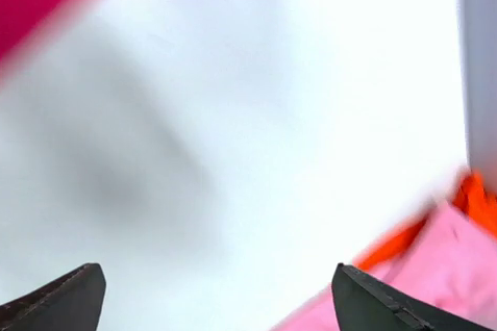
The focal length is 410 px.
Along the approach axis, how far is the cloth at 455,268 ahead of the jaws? 16.3 cm
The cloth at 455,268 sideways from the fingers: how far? Right: 25.7 cm
